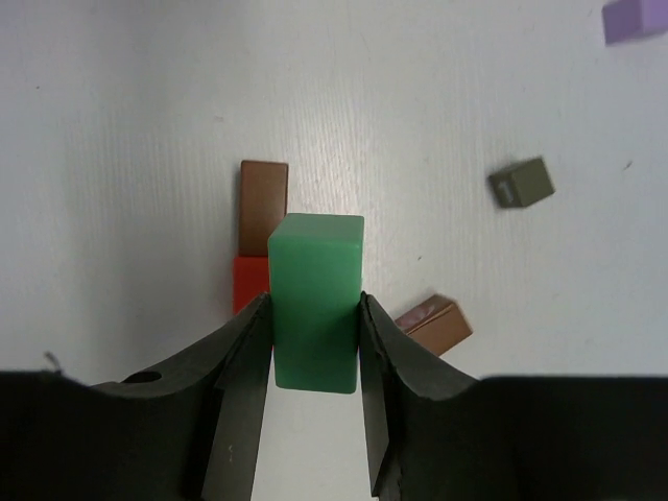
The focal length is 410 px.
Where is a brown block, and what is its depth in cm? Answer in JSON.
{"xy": [437, 325], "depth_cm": 28.6}
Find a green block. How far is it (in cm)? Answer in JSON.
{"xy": [315, 303], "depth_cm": 13.5}
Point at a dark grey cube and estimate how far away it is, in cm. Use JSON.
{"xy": [522, 185], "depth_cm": 29.0}
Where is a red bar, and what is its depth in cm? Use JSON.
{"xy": [248, 285], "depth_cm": 25.9}
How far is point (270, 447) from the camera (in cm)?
29.4
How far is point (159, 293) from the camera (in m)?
0.278
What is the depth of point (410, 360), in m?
0.086
